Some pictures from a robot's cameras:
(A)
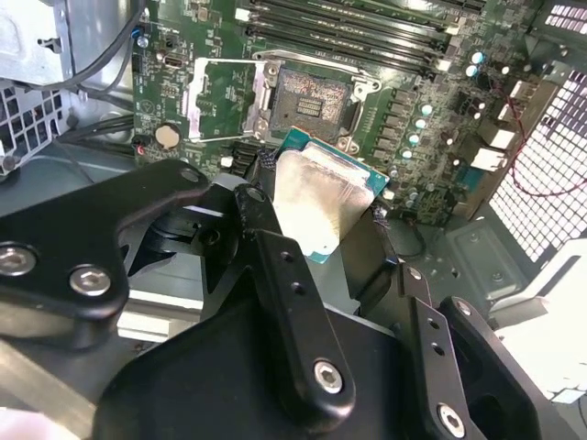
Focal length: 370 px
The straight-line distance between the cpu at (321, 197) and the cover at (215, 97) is 191 millimetres.
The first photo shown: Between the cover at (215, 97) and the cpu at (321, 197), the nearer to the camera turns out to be the cpu.
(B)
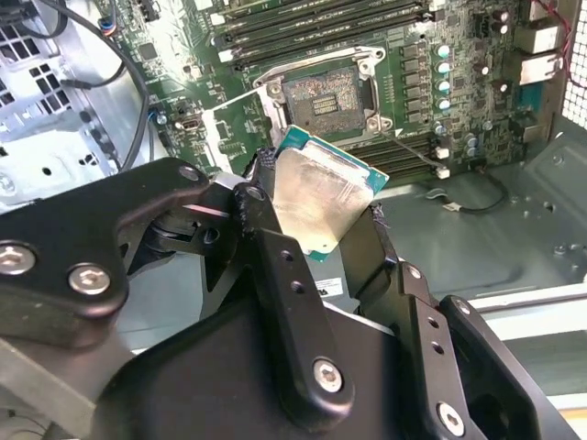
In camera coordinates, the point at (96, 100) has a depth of 309 millimetres.
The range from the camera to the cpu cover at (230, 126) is 307 millimetres.
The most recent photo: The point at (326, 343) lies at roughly 68 millimetres from the camera.
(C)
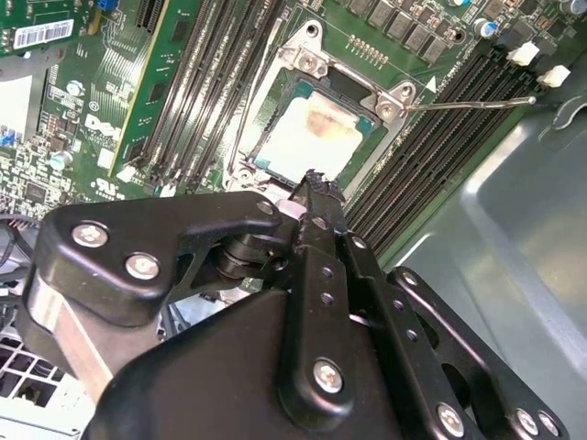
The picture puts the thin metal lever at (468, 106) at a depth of 186 millimetres.
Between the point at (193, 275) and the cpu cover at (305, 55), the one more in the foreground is the point at (193, 275).
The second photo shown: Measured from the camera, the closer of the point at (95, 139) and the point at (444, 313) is the point at (444, 313).
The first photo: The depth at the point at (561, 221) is 230 millimetres.
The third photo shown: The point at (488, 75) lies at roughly 175 millimetres from the camera.
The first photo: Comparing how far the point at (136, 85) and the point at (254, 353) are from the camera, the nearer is the point at (254, 353).
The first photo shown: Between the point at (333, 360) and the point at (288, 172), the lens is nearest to the point at (333, 360).
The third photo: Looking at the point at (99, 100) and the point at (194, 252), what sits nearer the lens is the point at (194, 252).
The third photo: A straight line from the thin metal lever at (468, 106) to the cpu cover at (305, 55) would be 88 millimetres long.
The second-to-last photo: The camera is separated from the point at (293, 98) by 288 millimetres.
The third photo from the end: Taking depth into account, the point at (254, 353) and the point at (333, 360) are 15 millimetres apart.
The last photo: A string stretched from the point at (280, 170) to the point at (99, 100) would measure 102 millimetres.
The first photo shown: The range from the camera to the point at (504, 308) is 240 millimetres.
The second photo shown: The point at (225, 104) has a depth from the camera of 294 millimetres.
